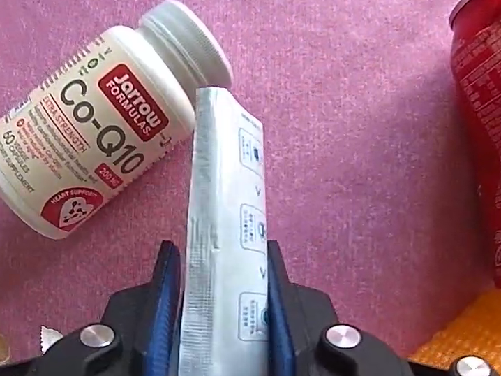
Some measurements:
If the gripper ignored the item closer to the image's top edge, which of the white pill bottle @ [96, 130] or the silver-and-blue sachet @ [222, 308] would it pick?
The silver-and-blue sachet.

If the aim is to nudge the silver-and-blue sachet @ [222, 308] so it ends up further from the white pill bottle @ [96, 130], should the gripper contact the silver-and-blue sachet @ [222, 308] on its right or left side from the camera's perspective?
Left.

Which way, right or left in the camera view, would the white pill bottle @ [96, 130] need to slide to close the horizontal gap with the silver-and-blue sachet @ [222, 308]?
Right.

Rotating the picture 90 degrees counterclockwise, which would sit farther right, the silver-and-blue sachet @ [222, 308] or the white pill bottle @ [96, 130]?
The silver-and-blue sachet.

